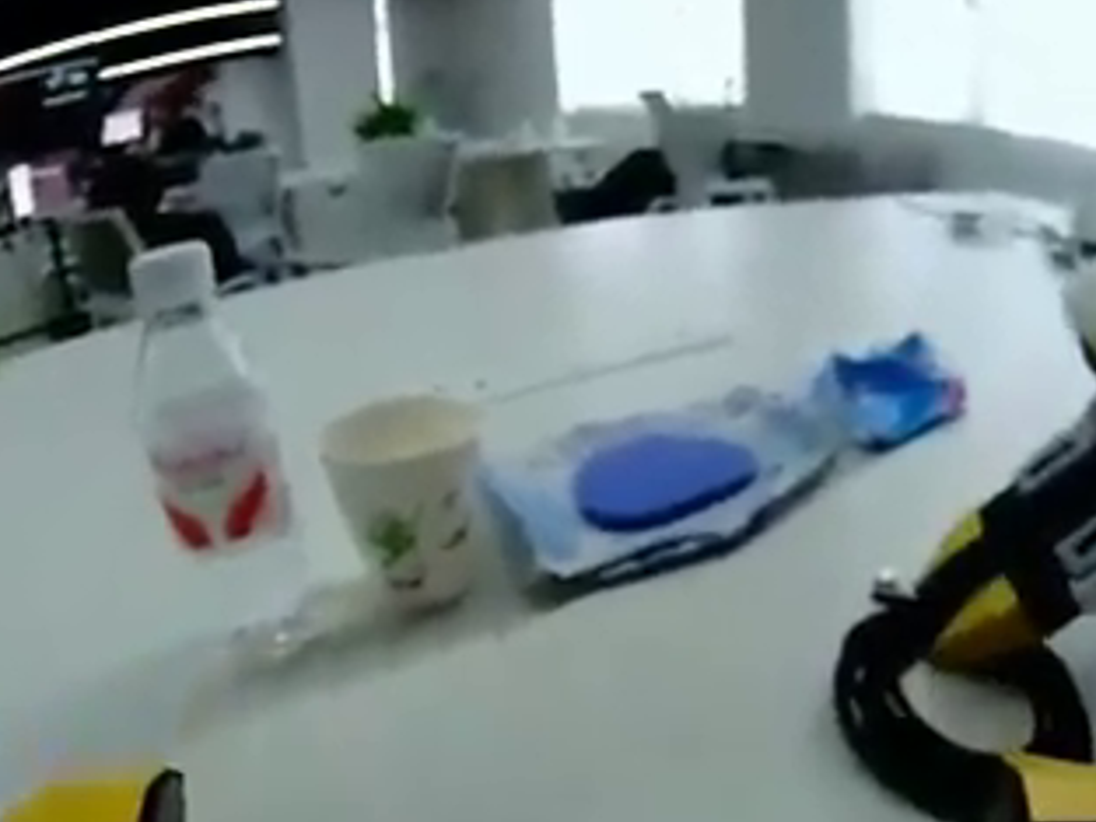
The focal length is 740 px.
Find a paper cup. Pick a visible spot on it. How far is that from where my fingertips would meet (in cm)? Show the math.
Where the fingertips would meet: pixel (546, 744), depth ≈ 12.4 cm
Paper cup: pixel (421, 470), depth ≈ 29.4 cm
Forward = object depth - fingertip depth = 29.4 - 12.4 = 17.0 cm
Right of the fingertips ≈ -5.3 cm
Down from the fingertips ≈ -4.6 cm
Distance = sqrt(forward^2 + right^2 + down^2) = sqrt(17.0^2 + (-5.3)^2 + (-4.6)^2) = 18.4 cm
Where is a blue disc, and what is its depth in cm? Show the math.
Location: (653, 480)
Edge pixels: (576, 482), (751, 482)
Size in the image = 751 - 576 = 175 px
True size ≈ 9.6 cm
Distance from the camera = focal length * true size / size in the image = 740 * 9.6 / 175 = 40.6 cm
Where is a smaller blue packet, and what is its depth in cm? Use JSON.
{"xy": [894, 393], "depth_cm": 48.5}
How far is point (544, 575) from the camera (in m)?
0.35
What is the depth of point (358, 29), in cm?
487.8
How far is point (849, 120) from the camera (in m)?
2.61
